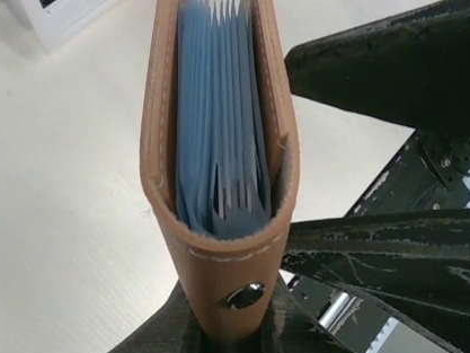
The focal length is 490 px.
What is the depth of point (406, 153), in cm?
54.7
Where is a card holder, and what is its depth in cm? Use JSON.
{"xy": [227, 253], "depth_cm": 6.6}
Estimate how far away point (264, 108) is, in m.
0.086
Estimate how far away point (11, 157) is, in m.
0.360
